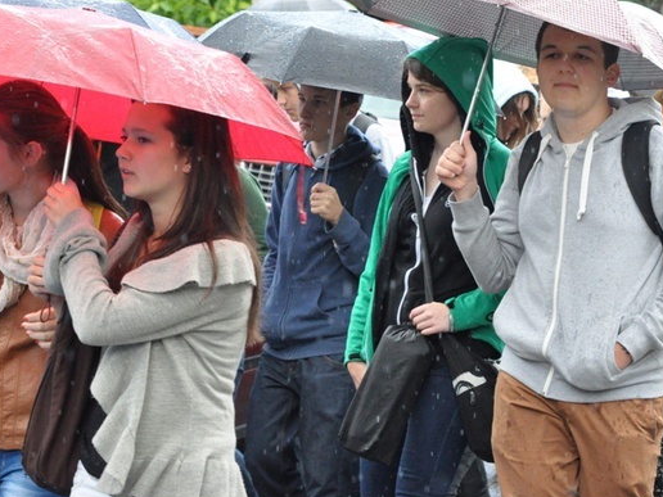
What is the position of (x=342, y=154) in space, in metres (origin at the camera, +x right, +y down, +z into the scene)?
(0.04, -0.37, 11.62)

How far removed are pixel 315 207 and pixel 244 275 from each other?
3535 millimetres

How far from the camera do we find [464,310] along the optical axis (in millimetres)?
9458

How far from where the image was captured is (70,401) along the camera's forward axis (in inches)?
297

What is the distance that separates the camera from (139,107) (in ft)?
25.3

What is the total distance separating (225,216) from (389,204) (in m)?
2.57

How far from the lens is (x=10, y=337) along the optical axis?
828 centimetres

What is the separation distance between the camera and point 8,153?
8.38 metres

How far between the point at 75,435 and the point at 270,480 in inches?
157

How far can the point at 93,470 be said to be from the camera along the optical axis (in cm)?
738

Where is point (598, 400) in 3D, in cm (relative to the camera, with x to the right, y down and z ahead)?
(77, 44, 842)

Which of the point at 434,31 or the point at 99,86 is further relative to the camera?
the point at 434,31

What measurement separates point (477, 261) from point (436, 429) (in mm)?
810

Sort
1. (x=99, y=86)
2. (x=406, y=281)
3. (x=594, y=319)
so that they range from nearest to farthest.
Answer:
(x=99, y=86), (x=594, y=319), (x=406, y=281)

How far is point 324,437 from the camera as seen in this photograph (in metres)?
11.1

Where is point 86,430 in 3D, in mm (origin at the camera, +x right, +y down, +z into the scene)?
(-632, 471, 7532)

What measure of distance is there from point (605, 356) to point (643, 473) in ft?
1.48

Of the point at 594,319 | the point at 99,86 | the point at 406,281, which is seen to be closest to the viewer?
the point at 99,86

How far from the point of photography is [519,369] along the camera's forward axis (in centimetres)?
874

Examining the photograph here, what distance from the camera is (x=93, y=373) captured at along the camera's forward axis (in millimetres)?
7598

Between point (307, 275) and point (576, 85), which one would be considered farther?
point (307, 275)

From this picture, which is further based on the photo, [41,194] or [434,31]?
[434,31]

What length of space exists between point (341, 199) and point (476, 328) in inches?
82.9
